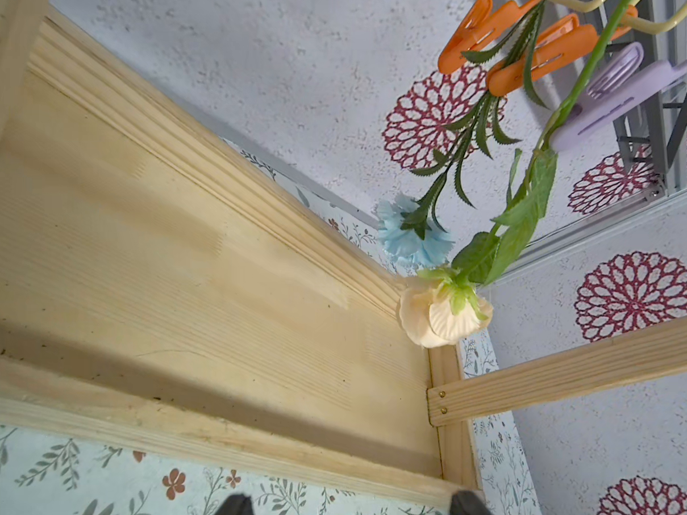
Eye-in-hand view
1. To approach the orange peg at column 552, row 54 from the side facing the light blue carnation, do I come in from the left or right, in the camera view?
left
2. To close the gap between the orange peg and the light blue carnation by moving only the light blue carnation, which way should the arm slide it in the image, left or right?
right
